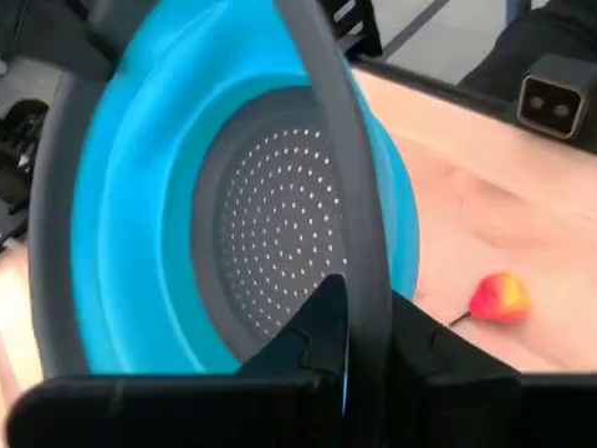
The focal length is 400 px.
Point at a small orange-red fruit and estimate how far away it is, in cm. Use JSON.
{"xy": [499, 299], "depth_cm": 26.2}
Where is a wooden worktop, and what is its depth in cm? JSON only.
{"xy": [585, 249], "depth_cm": 26.3}
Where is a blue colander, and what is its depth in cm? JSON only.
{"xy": [225, 213], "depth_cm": 16.6}
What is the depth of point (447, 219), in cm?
31.0
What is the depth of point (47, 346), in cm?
16.8
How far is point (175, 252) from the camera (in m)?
0.178
